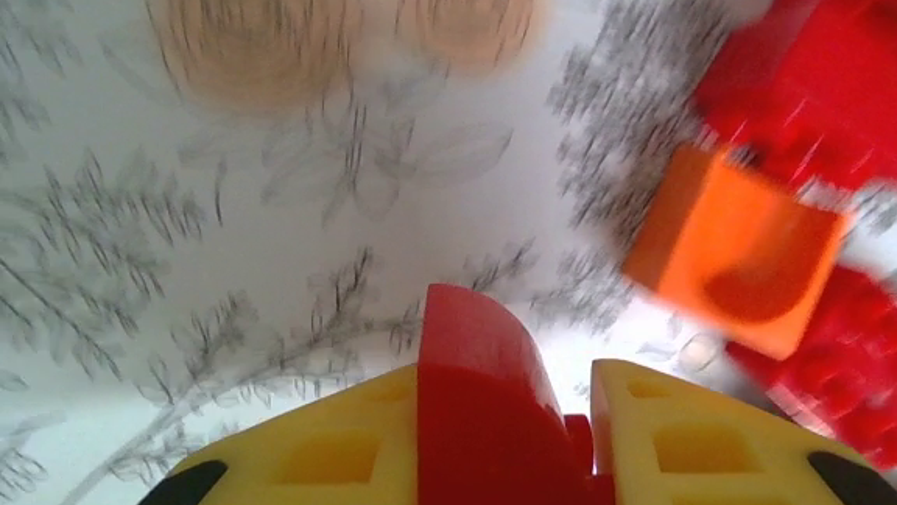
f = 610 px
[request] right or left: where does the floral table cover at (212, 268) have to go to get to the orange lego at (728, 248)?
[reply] right
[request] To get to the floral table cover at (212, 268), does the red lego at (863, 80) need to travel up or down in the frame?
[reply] down
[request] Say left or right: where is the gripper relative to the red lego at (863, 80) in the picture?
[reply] left
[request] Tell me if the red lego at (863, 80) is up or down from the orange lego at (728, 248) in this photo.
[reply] up
